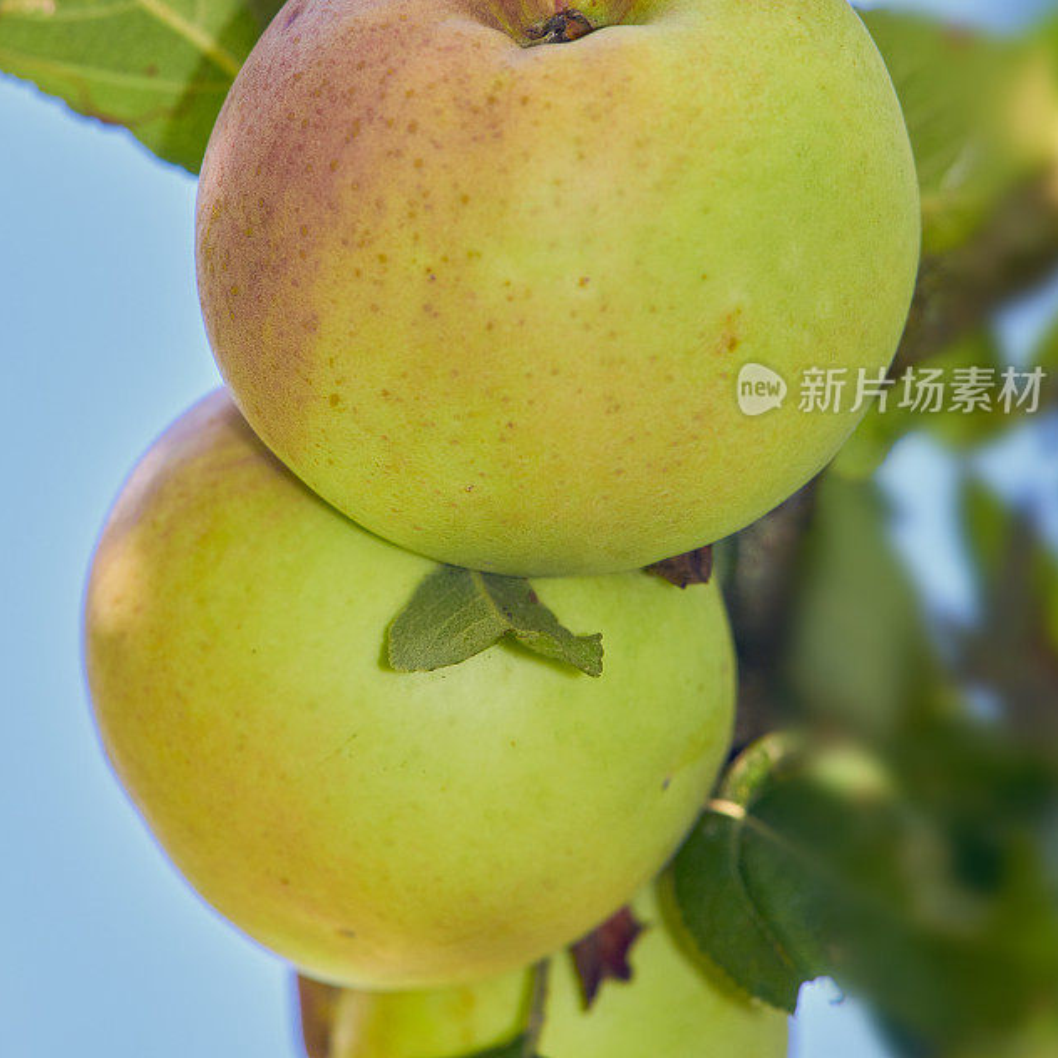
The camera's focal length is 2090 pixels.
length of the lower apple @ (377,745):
7.7 cm
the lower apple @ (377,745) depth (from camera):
24.8 cm
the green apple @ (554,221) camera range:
20.5 cm
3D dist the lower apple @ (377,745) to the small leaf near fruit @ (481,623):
2.4 cm
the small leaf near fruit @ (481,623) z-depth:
23.5 cm
